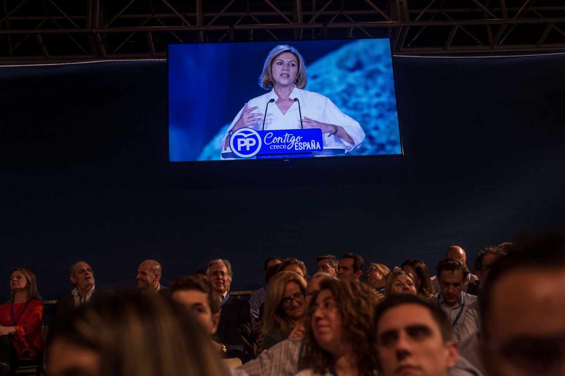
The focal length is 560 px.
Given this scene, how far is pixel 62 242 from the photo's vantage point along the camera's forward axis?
6785mm

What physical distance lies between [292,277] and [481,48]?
5388 millimetres

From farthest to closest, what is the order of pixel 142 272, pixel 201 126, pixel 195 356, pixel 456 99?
pixel 456 99
pixel 201 126
pixel 142 272
pixel 195 356

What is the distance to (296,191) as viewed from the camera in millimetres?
7062

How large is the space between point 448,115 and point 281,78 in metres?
2.40

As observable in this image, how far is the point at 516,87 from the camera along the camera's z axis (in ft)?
24.6

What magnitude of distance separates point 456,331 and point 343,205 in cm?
370

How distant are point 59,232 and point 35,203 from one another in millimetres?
480

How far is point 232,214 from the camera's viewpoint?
6984 millimetres

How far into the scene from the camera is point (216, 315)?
8.48ft

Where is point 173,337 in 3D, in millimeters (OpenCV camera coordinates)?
(-124, 169, 634)

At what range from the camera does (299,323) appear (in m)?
3.03

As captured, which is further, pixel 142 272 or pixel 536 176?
pixel 536 176

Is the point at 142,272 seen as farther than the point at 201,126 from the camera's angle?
No

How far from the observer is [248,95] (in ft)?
20.9

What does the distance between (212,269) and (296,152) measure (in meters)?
1.98

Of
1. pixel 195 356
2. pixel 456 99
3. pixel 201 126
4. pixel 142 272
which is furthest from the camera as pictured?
pixel 456 99

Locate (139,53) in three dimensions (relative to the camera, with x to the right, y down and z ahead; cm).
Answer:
(-188, -176, 735)

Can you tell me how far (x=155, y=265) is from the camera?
16.8 feet

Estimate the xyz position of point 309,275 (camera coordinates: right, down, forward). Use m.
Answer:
(0.33, 1.06, 6.76)

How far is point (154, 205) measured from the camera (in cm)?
695

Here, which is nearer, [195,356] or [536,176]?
[195,356]

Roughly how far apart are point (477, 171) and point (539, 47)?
75.2 inches
